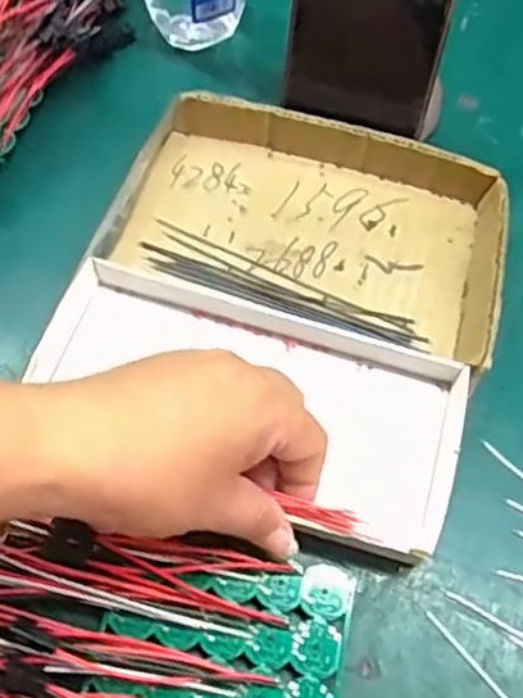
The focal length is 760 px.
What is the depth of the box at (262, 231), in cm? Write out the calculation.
Edges: (131, 165), (504, 274)
True size ≈ 19.8 cm
Size in pixels = √((504 − 131)² + (274 − 165)²) = 389 px
Depth = focal length × true size ÷ size in pixels = 760 × 19.8 ÷ 389 = 38.7 cm
